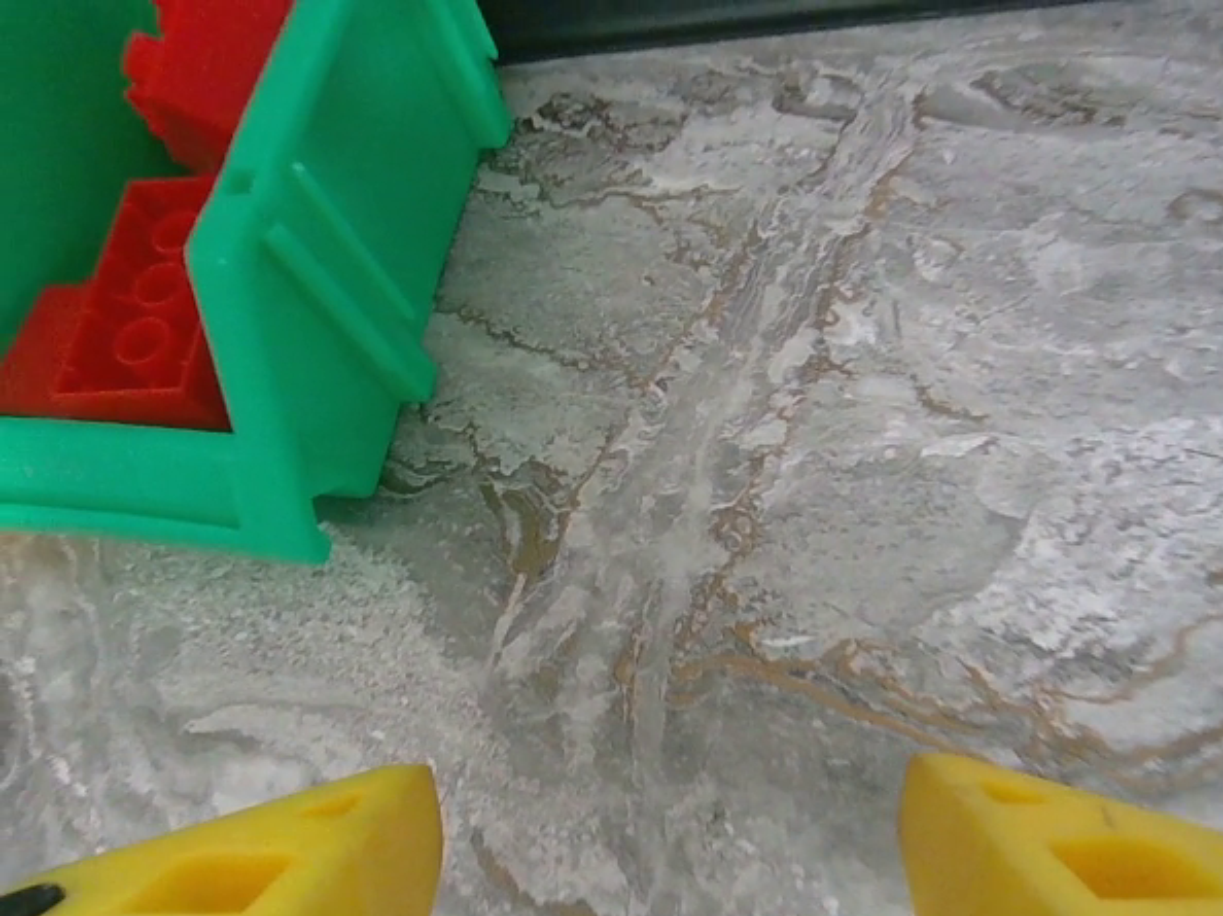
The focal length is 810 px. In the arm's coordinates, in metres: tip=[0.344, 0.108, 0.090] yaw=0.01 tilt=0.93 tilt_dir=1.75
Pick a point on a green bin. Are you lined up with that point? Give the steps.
Green bin: at (351, 268)
Going straight down, the gripper lands at: (752, 838)
Offset right in the picture: about -0.070 m
Offset up in the picture: about 0.110 m
Picture right, in the arm's axes = (cos(yaw), sin(yaw)) = (cos(0.01), sin(0.01)) = (1.000, 0.010)
Picture up, in the arm's axes = (-sin(yaw), cos(yaw)) = (-0.010, 1.000)
Move = offset right * picture right + offset up * picture up = -0.070 * (1.000, 0.010) + 0.110 * (-0.010, 1.000) = (-0.071, 0.109) m
Target = tip + move = (0.344, 0.108) + (-0.071, 0.109) = (0.273, 0.217) m
Distance to move = sqrt((-0.071)^2 + 0.109^2) = 0.130 m
Lined up (within 0.02 m)? 0.130 >= 0.02, so no
